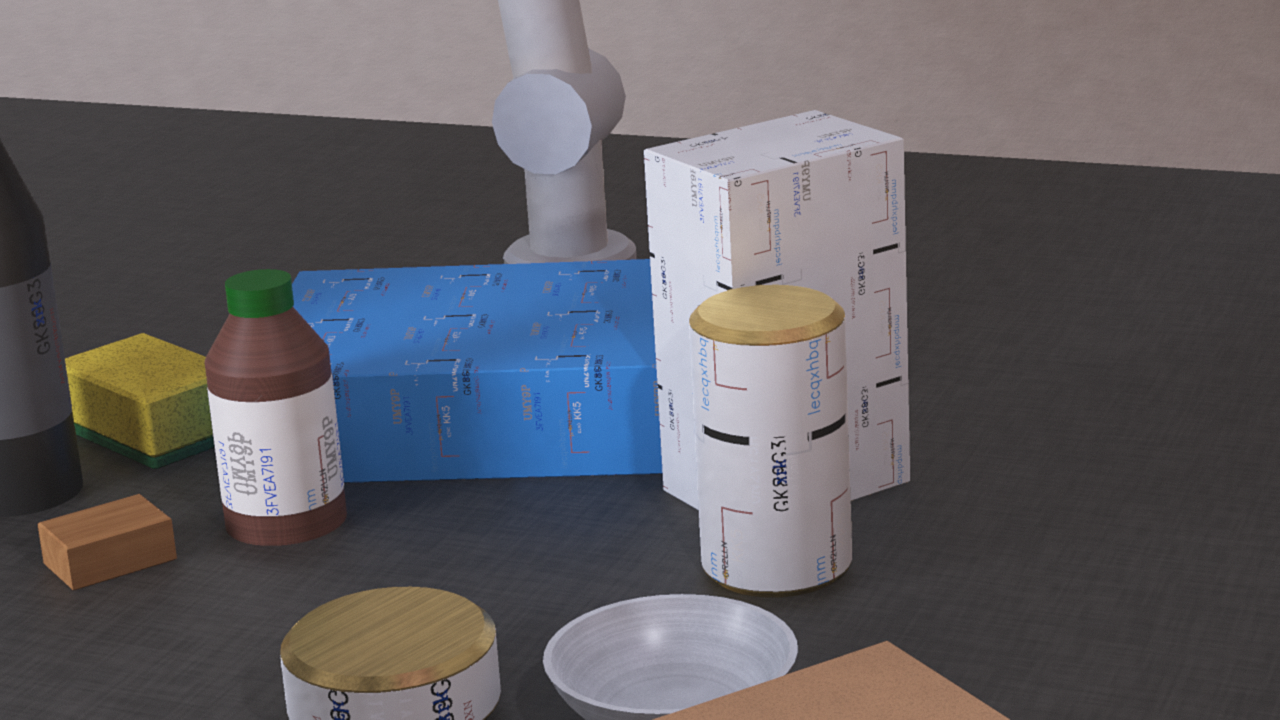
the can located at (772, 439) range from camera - 102.9 centimeters
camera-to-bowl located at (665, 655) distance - 99.5 centimeters
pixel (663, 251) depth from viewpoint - 111.9 centimeters
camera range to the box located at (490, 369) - 117.8 centimeters
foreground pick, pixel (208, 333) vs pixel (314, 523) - pixel (314, 523)
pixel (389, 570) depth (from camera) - 110.7 centimeters
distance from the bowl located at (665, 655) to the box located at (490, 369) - 23.1 centimeters
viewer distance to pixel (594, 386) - 117.6 centimeters
